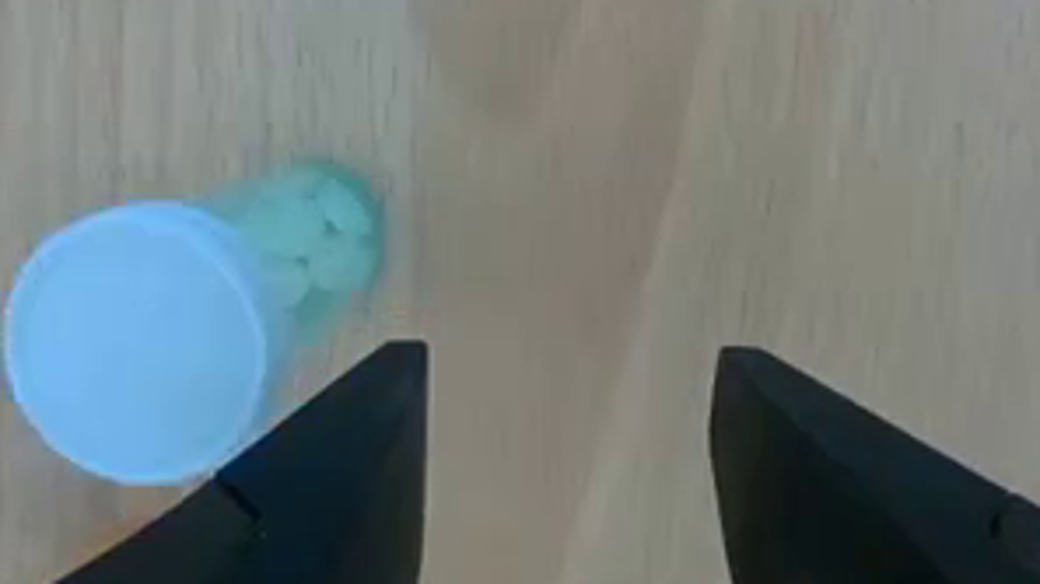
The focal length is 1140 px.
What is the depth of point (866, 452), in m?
0.079
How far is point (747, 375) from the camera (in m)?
0.096
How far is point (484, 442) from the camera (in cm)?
17.1
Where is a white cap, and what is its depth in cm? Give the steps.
Pixel: (148, 337)
Endpoints: (5, 344), (285, 344)
Size in the image = 285 - 5 = 280 px
Actual size: about 2.8 cm
Distance from the camera = focal length * actual size / size in the image = 1140 * 2.8 / 280 = 11.4 cm
